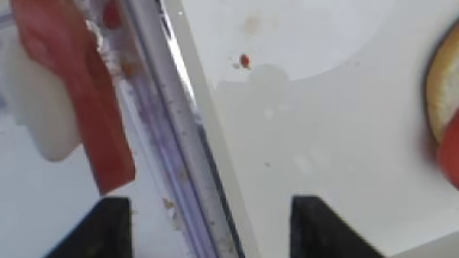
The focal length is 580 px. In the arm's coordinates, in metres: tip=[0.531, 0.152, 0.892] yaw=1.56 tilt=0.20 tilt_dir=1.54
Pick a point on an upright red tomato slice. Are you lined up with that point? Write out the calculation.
Upright red tomato slice: pixel (98, 110)
Where the gripper would land: (150, 69)
Error right in the picture ≈ -0.021 m
Error up in the picture ≈ 0.008 m (measured in the arm's xy plane; from this camera angle, the point appears below the landing spot)
Picture right, in the arm's axes = (cos(yaw), sin(yaw)) = (cos(1.56), sin(1.56)) = (0.011, 1.000)
Picture up, in the arm's axes = (-sin(yaw), cos(yaw)) = (-1.000, 0.011)
Move = error right · picture right + error up · picture up = -0.021 · (0.011, 1.000) + 0.008 · (-1.000, 0.011) = (-0.008, -0.021) m
New position = tip + move = (0.531, 0.152) + (-0.008, -0.021) = (0.523, 0.131) m
Length of the move = √((-0.008)² + (-0.021)²) = 0.022 m
Lined up (within 0.02 m)? 0.022 ≥ 0.02, so no
